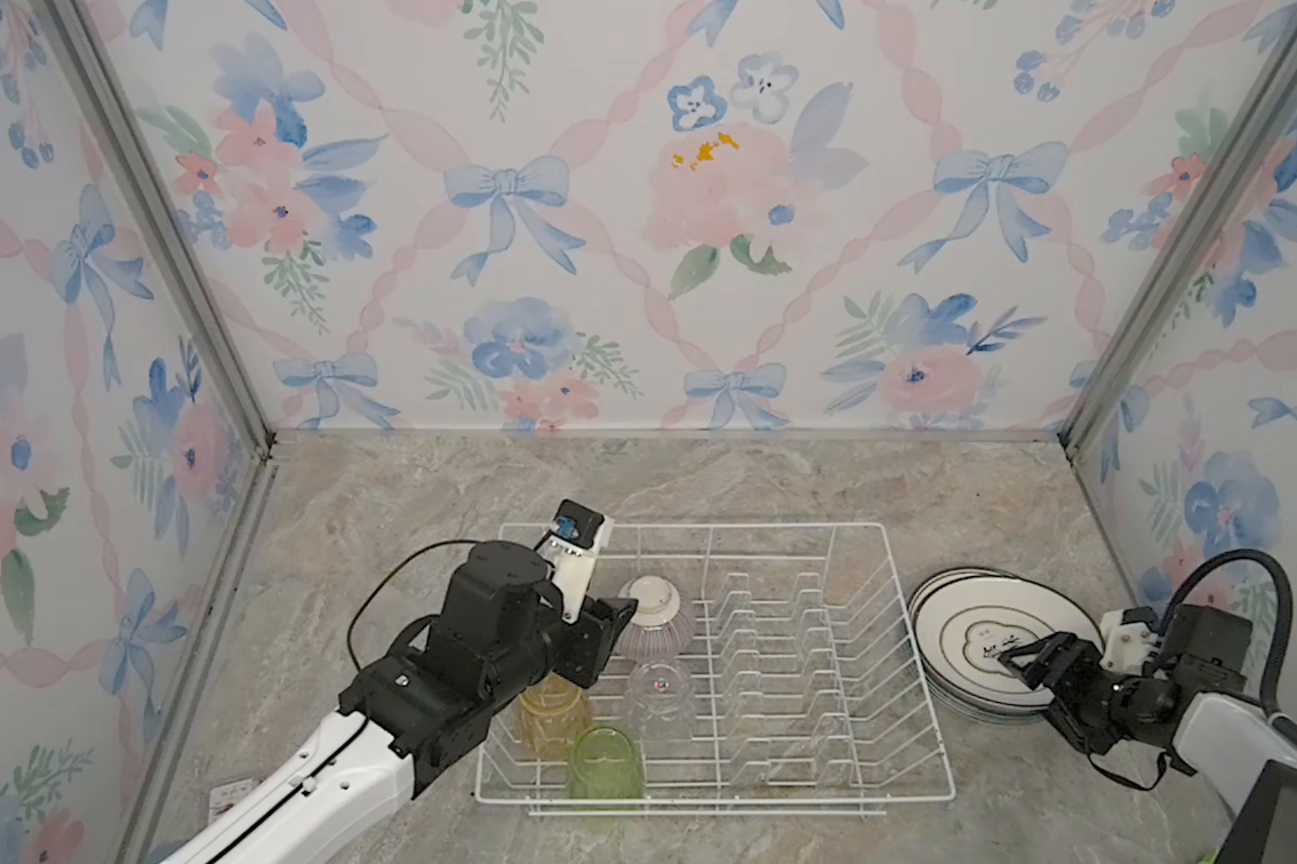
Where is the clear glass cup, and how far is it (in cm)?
(659, 694), 85.4 cm
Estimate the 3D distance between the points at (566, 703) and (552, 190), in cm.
58.0
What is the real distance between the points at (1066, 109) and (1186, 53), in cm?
11.3
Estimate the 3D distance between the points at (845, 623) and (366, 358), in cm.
72.1
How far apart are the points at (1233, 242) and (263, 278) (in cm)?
114.2
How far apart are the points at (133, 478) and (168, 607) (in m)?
0.170
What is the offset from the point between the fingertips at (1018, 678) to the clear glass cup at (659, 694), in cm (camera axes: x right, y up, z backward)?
-39.0, -0.4, 6.6
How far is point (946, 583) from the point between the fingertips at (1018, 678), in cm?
14.6
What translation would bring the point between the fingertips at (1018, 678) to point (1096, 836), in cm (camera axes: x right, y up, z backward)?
5.8, -15.3, 4.6
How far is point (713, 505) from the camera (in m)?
1.154
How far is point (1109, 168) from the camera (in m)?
0.961
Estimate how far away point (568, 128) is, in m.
0.934
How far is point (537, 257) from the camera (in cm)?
104.8
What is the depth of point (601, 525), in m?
0.681
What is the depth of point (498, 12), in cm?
84.6
